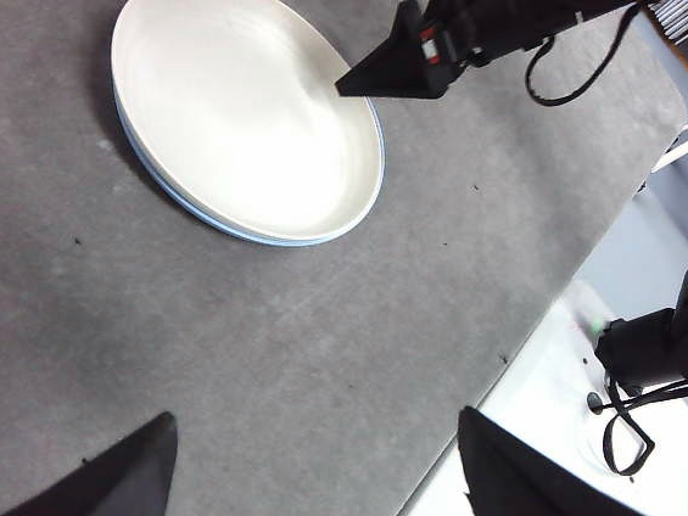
- How far away from the fingertips is the white plate @ (233, 110), in centimetres?
- 32.4 cm.
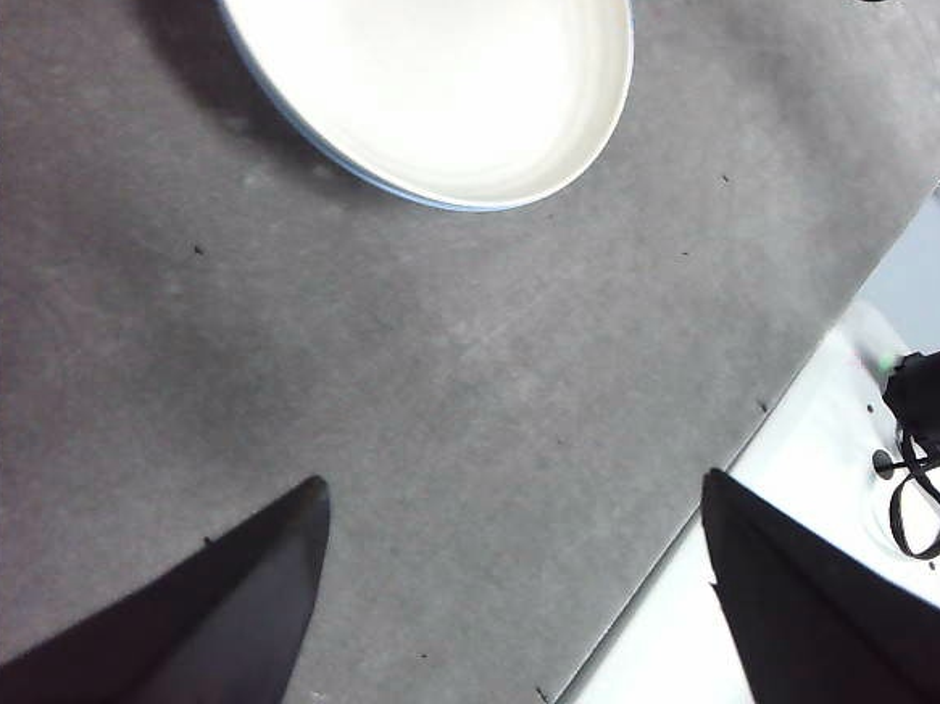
- How far away from the fingertips is the white plate @ (453, 63), in centimetres?
- 30.4 cm.
